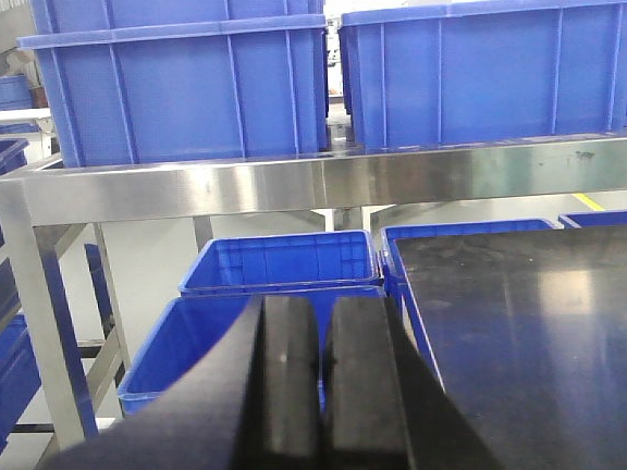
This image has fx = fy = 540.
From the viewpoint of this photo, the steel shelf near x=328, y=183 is 24.0 in away.
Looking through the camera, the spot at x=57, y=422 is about 28.1 in away.
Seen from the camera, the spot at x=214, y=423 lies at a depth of 2.8 in.
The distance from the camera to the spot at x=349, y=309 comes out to 4.3 in.
